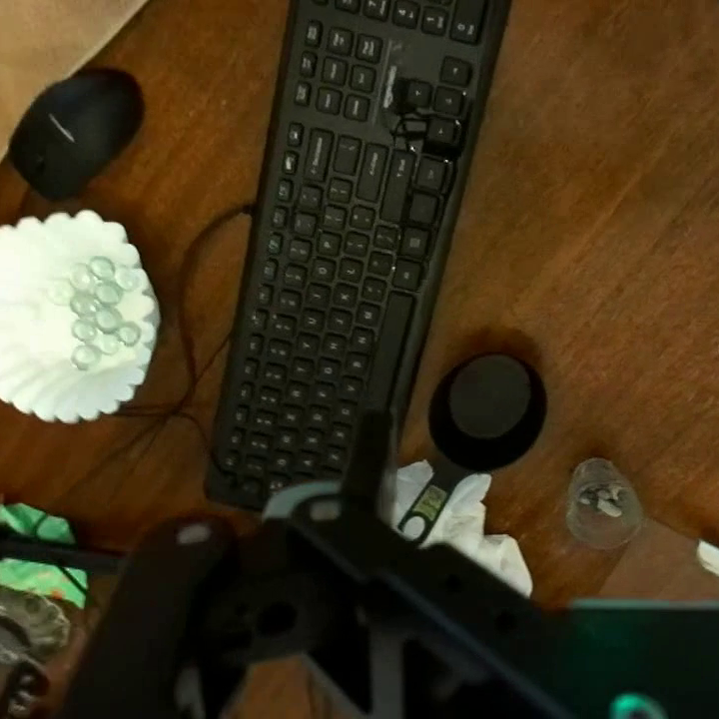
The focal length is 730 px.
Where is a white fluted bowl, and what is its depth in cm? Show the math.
Position in the image: (31, 320)
Edge pixels: (44, 219), (73, 423)
Span in the image = sqrt((73 - 44)^2 + (423 - 219)^2) = 206 px
True span ≈ 14.9 cm
Distance = focal length * true span / span in the image = 730 * 14.9 / 206 = 52.8 cm
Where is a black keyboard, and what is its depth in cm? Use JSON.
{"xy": [346, 240], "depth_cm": 50.8}
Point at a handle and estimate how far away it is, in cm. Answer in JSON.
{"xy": [429, 505], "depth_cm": 53.4}
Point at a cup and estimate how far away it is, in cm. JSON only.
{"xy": [604, 504], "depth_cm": 52.3}
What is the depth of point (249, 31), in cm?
49.6
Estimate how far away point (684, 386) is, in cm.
53.1
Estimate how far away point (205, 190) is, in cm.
52.9
